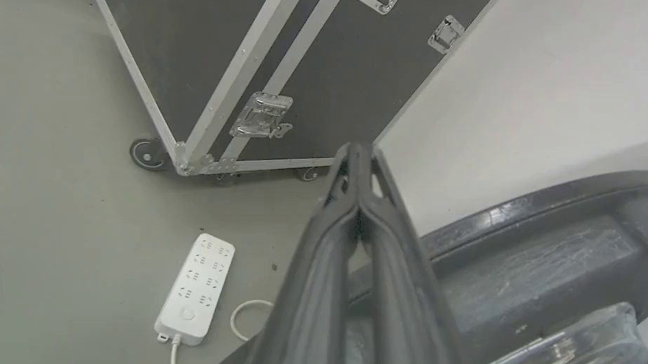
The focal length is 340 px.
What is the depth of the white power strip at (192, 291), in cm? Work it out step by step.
Actual size ~ 9.8 cm
Edge pixels: (174, 283), (217, 303)
Size in the image = sqrt((217 - 174)**2 + (303 - 283)**2) = 47 px
Depth = focal length * actual size / size in the image = 340 * 9.8 / 47 = 70.9 cm
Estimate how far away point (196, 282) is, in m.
0.732
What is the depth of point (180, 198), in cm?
91.9
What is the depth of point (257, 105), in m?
0.831
